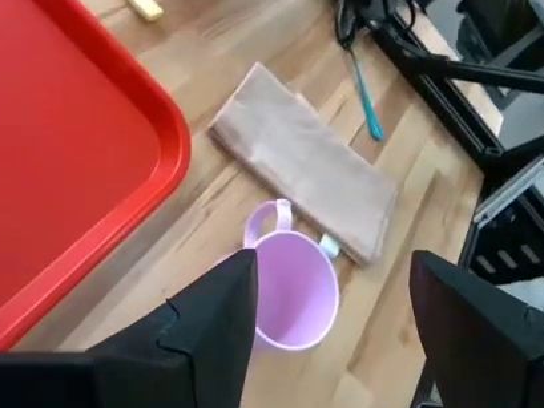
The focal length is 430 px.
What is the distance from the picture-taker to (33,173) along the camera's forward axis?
0.332 metres

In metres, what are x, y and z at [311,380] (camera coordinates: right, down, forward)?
(0.038, 0.166, 0.404)

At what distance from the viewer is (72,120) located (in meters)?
0.359

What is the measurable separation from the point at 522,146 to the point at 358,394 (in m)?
0.465

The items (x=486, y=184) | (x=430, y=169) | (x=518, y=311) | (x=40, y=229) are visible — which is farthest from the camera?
(x=486, y=184)

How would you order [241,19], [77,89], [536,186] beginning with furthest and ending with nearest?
[536,186] → [241,19] → [77,89]

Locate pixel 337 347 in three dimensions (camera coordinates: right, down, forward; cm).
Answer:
(6.6, 14.4, 43.0)

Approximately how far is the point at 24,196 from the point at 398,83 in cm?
52.2

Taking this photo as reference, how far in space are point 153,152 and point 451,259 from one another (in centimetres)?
41.9

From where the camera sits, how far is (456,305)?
0.253ft

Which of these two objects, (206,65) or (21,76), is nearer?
(21,76)

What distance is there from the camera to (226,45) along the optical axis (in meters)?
0.476

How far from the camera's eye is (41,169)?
33.6 cm

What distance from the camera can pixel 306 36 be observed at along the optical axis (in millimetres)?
556

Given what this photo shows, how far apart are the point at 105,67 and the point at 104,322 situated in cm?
21.5

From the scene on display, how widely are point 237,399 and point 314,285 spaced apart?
0.267 meters

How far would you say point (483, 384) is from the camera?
7.0cm

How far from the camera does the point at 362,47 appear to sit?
61.7 cm

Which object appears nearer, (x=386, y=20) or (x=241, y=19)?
(x=241, y=19)

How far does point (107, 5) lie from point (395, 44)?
1.346 feet

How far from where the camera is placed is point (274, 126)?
1.523ft

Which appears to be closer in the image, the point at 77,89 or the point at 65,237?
the point at 65,237

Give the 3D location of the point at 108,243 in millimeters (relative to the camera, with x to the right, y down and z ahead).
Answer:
(-119, 29, 324)
